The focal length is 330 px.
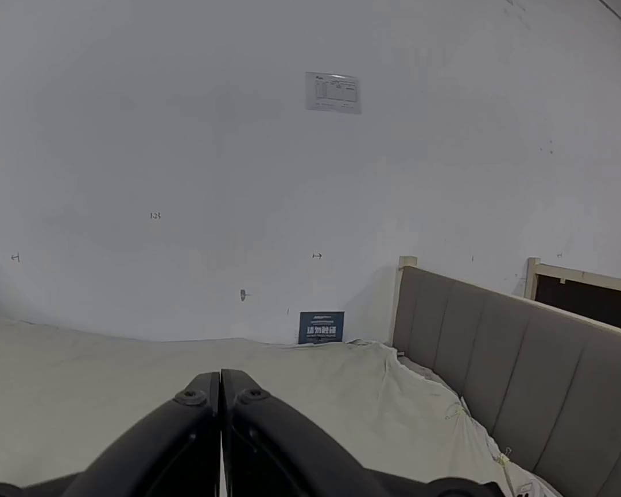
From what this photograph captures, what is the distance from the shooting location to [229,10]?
3.530ft

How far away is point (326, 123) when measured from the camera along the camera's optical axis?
1.208 meters

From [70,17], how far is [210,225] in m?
1.167

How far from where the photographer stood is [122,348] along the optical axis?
93.3cm

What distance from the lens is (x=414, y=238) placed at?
1.329 metres

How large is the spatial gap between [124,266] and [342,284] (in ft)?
2.775

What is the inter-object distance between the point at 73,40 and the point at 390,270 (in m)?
1.662

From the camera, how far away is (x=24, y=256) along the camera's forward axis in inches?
38.23

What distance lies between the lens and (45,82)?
3.014 feet

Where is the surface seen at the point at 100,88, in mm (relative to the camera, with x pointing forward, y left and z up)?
(989, 796, 645)

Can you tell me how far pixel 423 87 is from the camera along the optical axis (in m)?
1.289

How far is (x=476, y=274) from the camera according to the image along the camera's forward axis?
141.9cm

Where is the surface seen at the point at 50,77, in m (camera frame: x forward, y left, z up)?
(0.923, 1.043, 0.733)

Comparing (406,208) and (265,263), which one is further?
(406,208)

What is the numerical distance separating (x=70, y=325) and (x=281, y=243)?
926 millimetres

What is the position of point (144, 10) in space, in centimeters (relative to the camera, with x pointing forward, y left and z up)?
(99.2, 63.0, 101.2)

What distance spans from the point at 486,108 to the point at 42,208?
2.033 meters

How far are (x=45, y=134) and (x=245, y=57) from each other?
88.9 cm

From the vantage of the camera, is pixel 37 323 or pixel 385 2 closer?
pixel 37 323

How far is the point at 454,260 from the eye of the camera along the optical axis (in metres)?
1.384

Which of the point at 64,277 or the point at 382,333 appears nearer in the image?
the point at 64,277
